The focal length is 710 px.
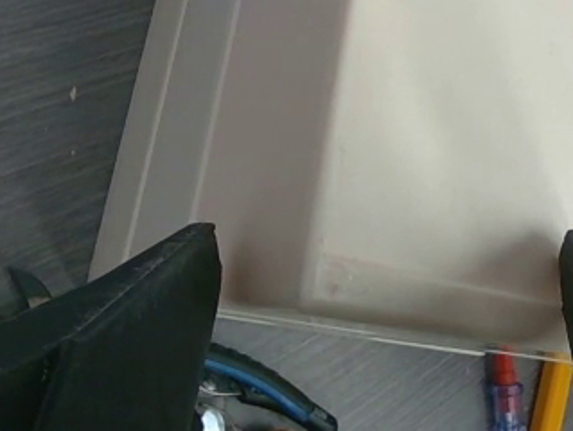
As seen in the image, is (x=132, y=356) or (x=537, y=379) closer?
(x=132, y=356)

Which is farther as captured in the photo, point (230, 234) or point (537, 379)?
point (537, 379)

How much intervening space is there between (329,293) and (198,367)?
33mm

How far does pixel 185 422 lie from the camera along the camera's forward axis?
0.13 metres

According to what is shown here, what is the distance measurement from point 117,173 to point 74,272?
0.160 ft

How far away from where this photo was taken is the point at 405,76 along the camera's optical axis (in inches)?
5.17

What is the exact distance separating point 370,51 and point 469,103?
0.079ft

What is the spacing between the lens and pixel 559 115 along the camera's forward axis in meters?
0.15

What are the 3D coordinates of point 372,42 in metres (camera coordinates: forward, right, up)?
(0.129, 0.016, 0.032)

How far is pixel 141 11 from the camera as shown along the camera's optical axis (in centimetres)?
35.9

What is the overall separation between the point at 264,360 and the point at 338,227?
0.843 ft

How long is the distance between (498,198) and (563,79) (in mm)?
35

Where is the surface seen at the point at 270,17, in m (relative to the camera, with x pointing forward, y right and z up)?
(0.171, -0.004, 0.048)

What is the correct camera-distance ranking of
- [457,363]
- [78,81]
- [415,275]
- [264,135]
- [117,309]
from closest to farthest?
[117,309], [415,275], [264,135], [78,81], [457,363]

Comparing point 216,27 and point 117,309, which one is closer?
point 117,309

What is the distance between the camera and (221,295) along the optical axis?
0.16 metres

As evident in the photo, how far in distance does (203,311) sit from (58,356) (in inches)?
2.24

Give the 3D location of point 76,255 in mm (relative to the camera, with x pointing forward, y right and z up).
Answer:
(340, -94, -18)

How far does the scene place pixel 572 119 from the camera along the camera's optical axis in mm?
148

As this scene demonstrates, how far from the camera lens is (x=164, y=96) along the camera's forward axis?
0.28m

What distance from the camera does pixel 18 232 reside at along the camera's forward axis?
1.085 ft

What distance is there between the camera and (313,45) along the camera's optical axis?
0.455ft

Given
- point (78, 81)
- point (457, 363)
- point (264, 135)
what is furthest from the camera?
point (457, 363)
